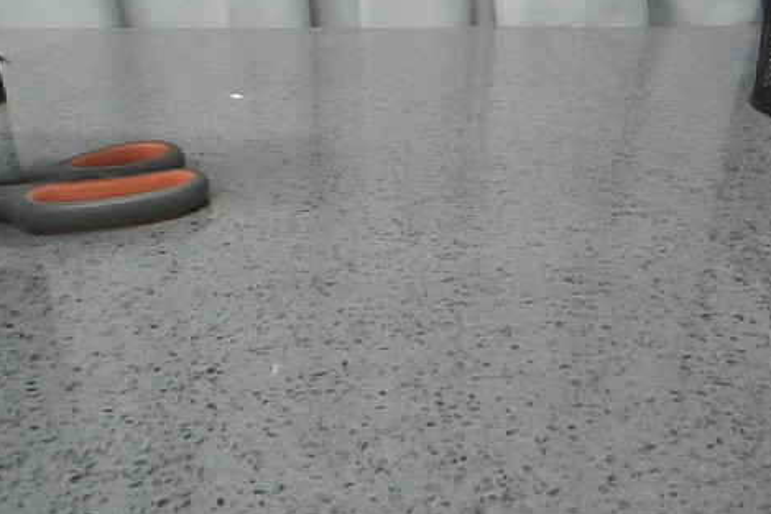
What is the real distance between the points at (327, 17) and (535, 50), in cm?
18.7
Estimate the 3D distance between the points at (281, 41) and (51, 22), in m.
0.189
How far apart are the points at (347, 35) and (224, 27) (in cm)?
10.7
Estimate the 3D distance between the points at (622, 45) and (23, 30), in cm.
49.6
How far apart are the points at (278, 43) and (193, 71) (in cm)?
10.2
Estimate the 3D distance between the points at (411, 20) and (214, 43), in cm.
18.3
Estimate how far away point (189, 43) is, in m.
0.713
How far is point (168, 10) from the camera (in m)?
0.706
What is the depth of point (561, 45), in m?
0.680
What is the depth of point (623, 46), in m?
0.672
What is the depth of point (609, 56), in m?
0.674
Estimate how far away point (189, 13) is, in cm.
70.6
